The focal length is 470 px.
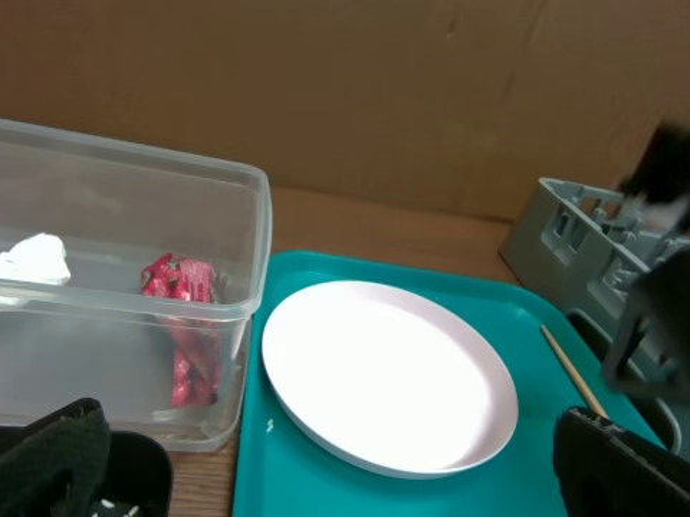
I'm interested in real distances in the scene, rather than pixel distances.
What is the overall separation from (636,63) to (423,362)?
501 mm

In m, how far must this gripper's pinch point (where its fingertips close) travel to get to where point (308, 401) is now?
0.217

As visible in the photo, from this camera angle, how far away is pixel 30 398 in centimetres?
26.1

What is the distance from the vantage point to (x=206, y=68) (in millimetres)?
525

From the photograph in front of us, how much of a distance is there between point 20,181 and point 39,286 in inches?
7.68

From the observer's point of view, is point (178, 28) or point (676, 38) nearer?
point (178, 28)

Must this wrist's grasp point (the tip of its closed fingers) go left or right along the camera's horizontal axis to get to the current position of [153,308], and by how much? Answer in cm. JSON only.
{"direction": "left", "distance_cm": 8.1}

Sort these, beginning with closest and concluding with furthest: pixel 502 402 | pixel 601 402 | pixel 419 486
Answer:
pixel 419 486 < pixel 502 402 < pixel 601 402

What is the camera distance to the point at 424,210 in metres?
0.656

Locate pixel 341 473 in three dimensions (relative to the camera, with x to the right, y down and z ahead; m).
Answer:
(-0.002, 0.125, 0.271)

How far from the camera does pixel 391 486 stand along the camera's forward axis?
272 mm

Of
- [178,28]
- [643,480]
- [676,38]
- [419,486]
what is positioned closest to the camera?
[643,480]

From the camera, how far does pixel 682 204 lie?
0.240 meters

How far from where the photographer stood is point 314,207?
57.9 centimetres

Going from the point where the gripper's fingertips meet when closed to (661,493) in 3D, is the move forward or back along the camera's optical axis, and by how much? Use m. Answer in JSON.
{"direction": "back", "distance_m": 0.028}

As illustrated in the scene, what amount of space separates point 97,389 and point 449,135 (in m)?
0.504

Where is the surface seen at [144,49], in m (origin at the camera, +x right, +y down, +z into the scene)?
(-0.221, -0.230, 0.506)

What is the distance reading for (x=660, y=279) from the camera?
0.735 feet

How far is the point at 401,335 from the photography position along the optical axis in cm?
38.8

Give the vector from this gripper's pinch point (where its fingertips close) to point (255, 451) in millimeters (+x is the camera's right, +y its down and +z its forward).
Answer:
(-48, 76, 168)

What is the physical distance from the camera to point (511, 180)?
65.5 cm

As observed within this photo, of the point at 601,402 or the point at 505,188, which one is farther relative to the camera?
the point at 505,188

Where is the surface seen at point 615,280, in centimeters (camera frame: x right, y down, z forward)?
(24.4, 2.0, 42.4)

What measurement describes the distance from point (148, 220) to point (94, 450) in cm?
30.9

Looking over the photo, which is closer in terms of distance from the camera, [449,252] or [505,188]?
[449,252]

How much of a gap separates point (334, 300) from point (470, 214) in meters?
0.357

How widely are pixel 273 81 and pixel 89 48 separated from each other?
20.1cm
